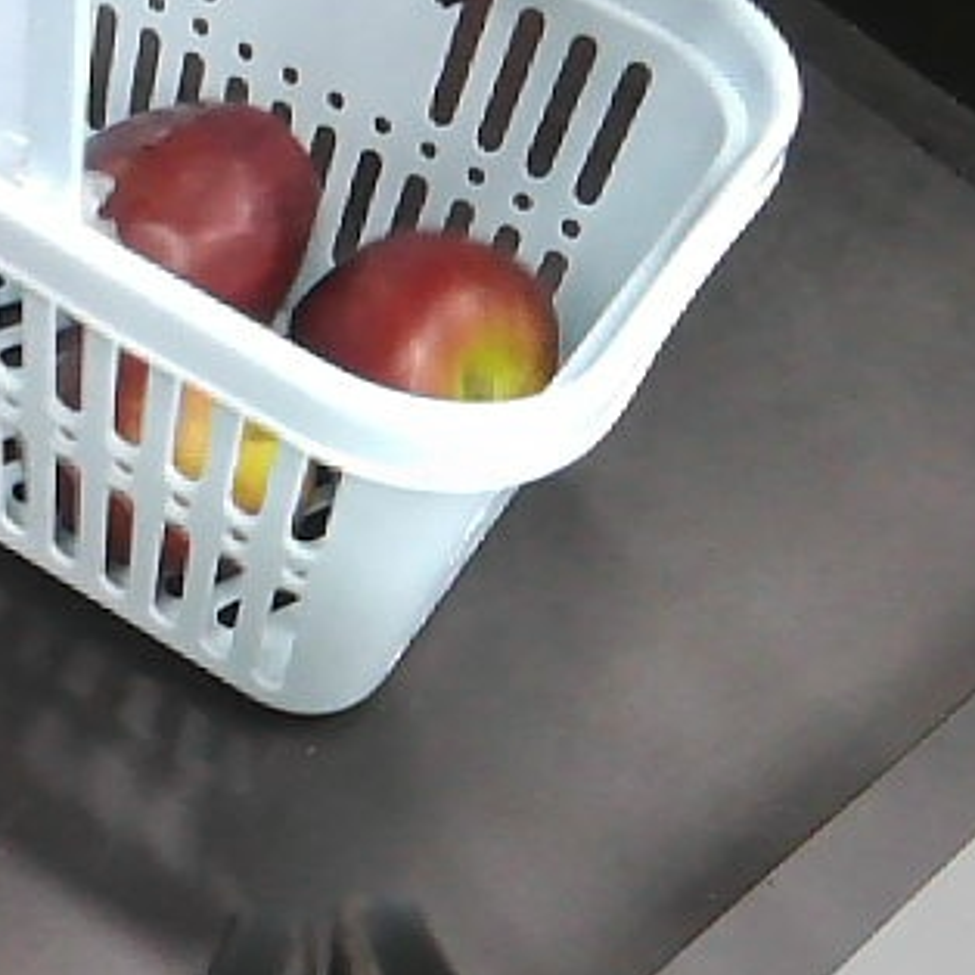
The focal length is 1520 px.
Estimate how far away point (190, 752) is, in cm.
40.7
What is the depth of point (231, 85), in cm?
48.5
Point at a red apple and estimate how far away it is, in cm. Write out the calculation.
Location: (433, 315)
Edge pixels: (315, 289), (558, 338)
Size in pixels = sqrt((558 - 315)^2 + (338 - 289)^2) = 248 px
Actual size ≈ 7.1 cm
Depth = focal length * actual size / size in pixels = 1520 * 7.1 / 248 = 43.5 cm
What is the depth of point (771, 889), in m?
0.338
